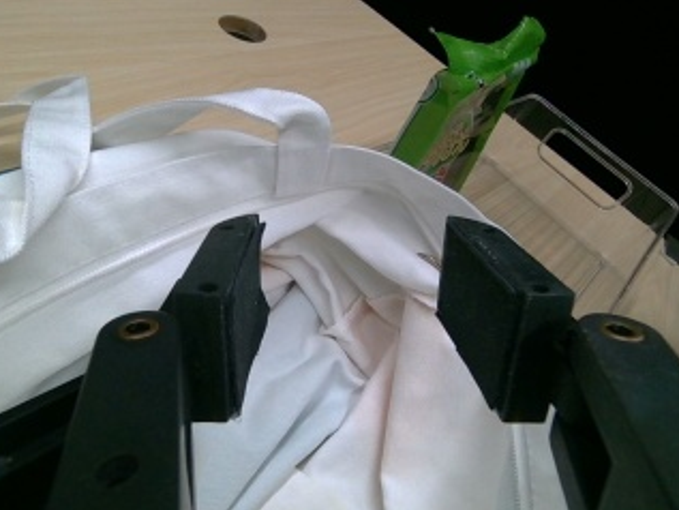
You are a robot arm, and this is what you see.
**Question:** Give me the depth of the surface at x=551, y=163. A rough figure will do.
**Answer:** 21 inches from the camera.

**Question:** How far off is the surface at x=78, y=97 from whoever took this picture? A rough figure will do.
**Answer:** About 8 inches from the camera.

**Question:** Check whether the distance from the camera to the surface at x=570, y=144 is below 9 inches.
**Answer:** no

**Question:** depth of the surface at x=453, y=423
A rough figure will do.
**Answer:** I'd estimate 9 inches.

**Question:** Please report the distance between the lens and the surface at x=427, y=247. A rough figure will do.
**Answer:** About 9 inches.

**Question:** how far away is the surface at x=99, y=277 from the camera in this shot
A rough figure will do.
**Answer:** Somewhere near 7 inches.

